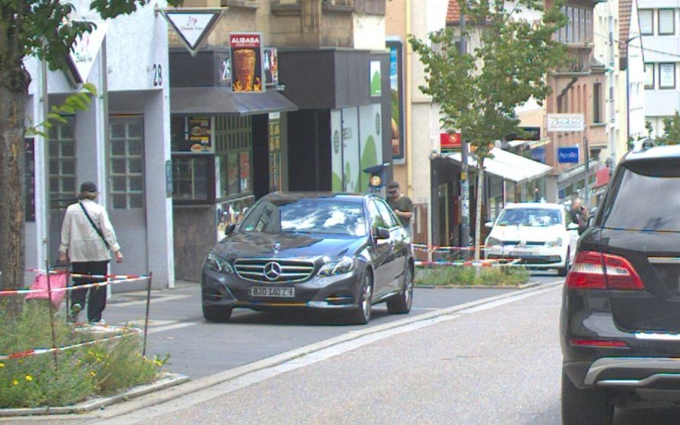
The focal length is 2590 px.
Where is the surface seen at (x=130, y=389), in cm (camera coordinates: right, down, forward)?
(-150, 126, 1873)

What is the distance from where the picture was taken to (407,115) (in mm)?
54242

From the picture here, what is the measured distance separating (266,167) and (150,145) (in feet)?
14.3

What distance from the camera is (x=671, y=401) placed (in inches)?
554

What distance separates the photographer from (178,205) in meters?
37.0

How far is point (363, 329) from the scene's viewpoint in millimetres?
28378

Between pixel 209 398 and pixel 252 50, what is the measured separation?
21420 mm

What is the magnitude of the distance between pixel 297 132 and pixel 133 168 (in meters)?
9.72

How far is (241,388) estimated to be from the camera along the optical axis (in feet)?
66.7

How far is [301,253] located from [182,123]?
356 inches

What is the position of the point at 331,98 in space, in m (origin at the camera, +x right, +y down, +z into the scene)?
(-0.15, -1.92, 44.12)

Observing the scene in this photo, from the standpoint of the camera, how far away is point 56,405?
1764 centimetres

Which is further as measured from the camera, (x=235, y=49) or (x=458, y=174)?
(x=458, y=174)

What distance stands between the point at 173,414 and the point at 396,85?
112 feet

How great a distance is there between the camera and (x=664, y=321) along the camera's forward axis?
13.9 metres

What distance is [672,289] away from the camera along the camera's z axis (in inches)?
544

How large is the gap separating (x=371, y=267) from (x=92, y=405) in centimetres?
1077

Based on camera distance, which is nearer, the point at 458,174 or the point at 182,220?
the point at 182,220

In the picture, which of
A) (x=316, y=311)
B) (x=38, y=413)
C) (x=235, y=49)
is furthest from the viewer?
(x=235, y=49)

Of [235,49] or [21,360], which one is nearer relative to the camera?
[21,360]

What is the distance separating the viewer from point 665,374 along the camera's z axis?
13.8 m

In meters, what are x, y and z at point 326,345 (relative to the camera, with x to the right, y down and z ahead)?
(-0.13, 1.29, 25.52)

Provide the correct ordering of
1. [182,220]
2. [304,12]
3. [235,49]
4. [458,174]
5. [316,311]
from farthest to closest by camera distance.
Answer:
1. [458,174]
2. [304,12]
3. [235,49]
4. [182,220]
5. [316,311]
